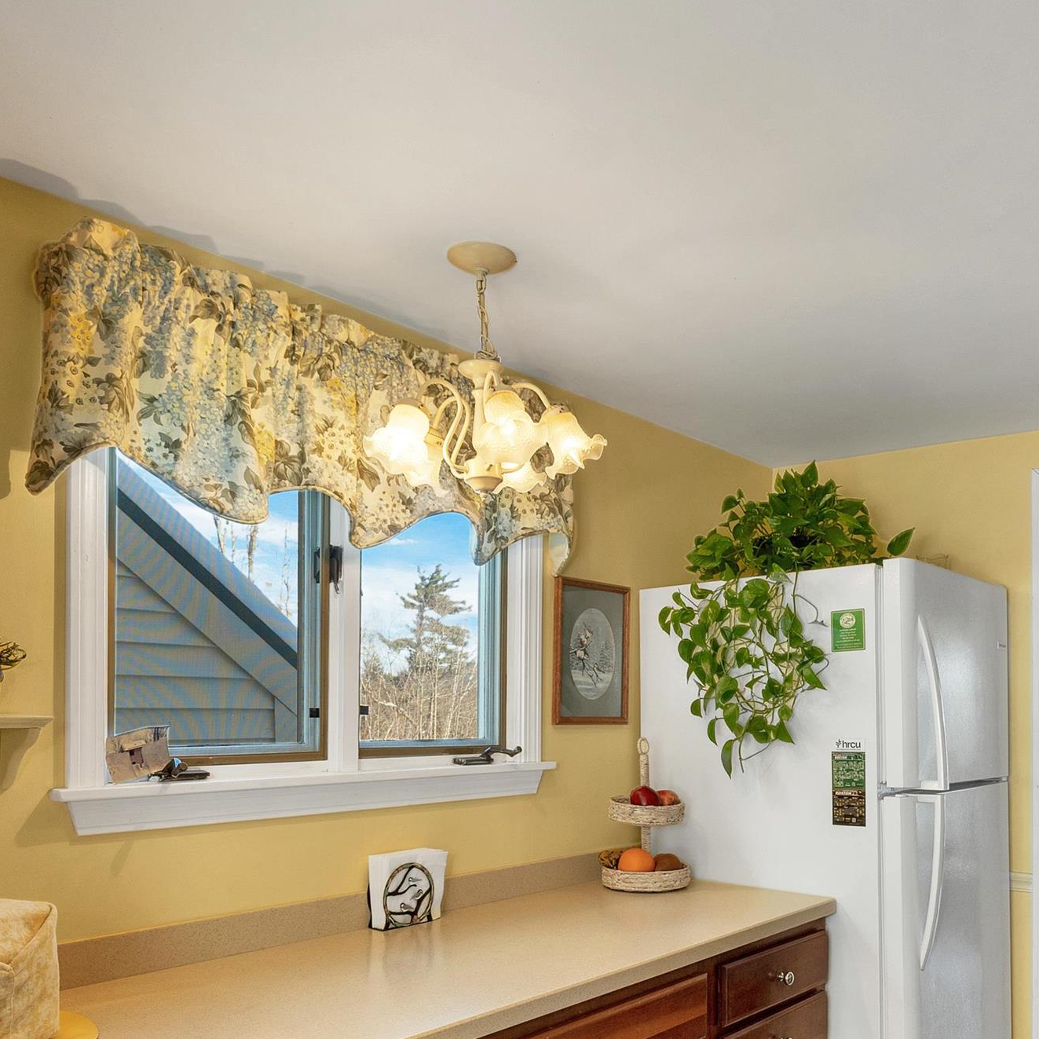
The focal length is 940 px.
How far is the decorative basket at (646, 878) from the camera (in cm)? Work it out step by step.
Endpoints: (600, 878), (692, 879)
Physical size ≈ 25.1 cm
Size in pixels = √((692 - 600)² + (879 - 878)²) = 92 px
Distance = focal length · physical size / size in pixels = 940 · 25.1 / 92 = 256.5 cm
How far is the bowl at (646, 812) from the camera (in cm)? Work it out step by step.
Endpoints: (608, 813), (683, 817)
Physical size ≈ 21.0 cm
Size in pixels = √((683 - 608)² + (817 - 813)²) = 75 px
Distance = focal length · physical size / size in pixels = 940 · 21.0 / 75 = 263.2 cm
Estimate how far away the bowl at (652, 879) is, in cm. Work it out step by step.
Endpoints: (600, 878), (692, 879)
Physical size ≈ 25.2 cm
Size in pixels = √((692 - 600)² + (879 - 878)²) = 92 px
Distance = focal length · physical size / size in pixels = 940 · 25.2 / 92 = 257.5 cm
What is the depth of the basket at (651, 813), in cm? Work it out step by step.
Endpoints: (608, 814), (683, 816)
Physical size ≈ 21.0 cm
Size in pixels = √((683 - 608)² + (816 - 814)²) = 75 px
Distance = focal length · physical size / size in pixels = 940 · 21.0 / 75 = 263.2 cm
